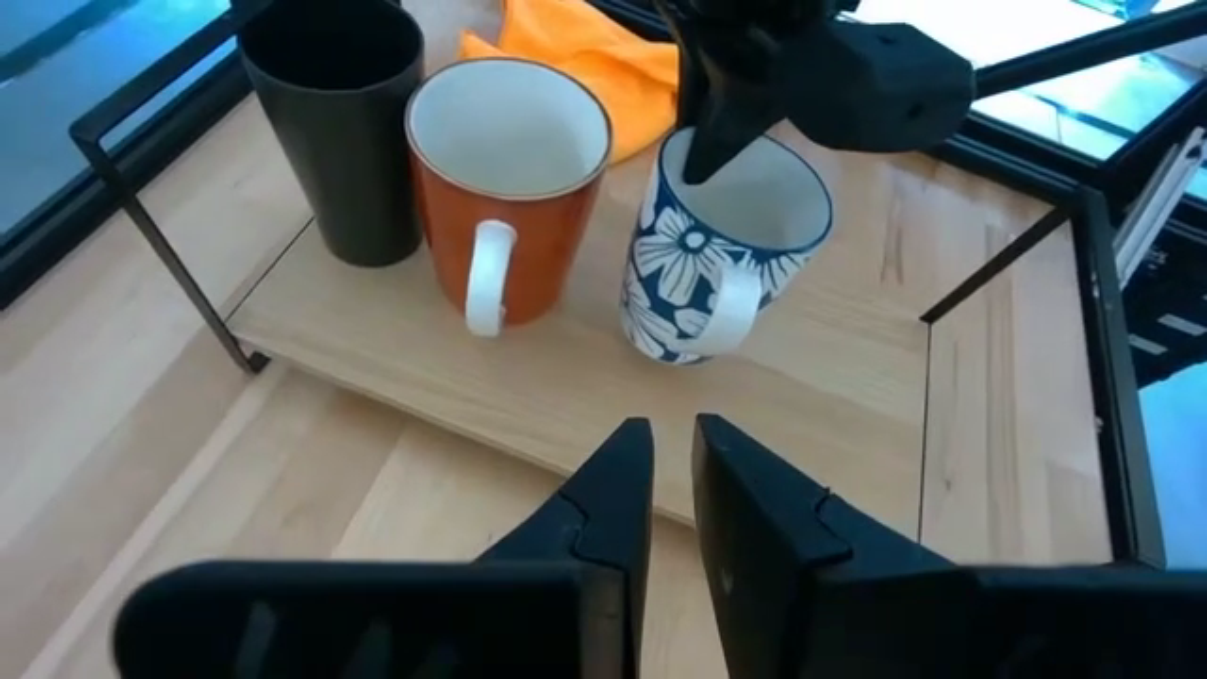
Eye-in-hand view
Question: The blue-and-white flowered ceramic mug — depth? Give it in centimetres.
Answer: 29.1 cm

Question: What's the orange cup's width? Give it in centimetres.
Answer: 8.5 cm

Question: So how long's the orange cup? Give it in centimetres.
Answer: 13.6 cm

